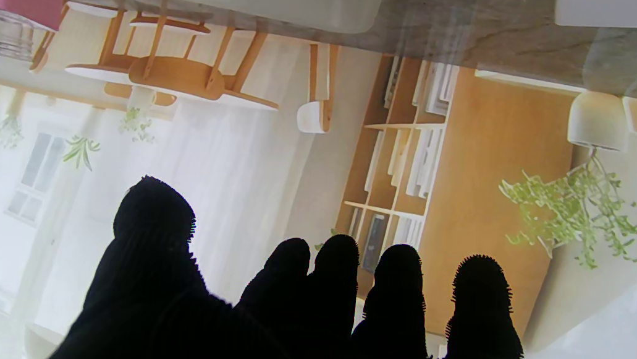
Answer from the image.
what is distance of the surface at 312,206 to the camera
A) 97cm
B) 47cm
C) 139cm
D) 67cm

B

I want to know how far the surface at 22,144 is from the camera.
A) 365cm
B) 198cm
C) 107cm
D) 58cm

D

how far away is the surface at 65,227 from the camera in this shot
A) 104cm
B) 52cm

B

Let me know the depth of the surface at 423,168.
A) 45cm
B) 65cm
C) 92cm

A

For this image, is the camera closer to the surface at 109,91 or not, when compared with the surface at 558,200?
A) Yes
B) No

B

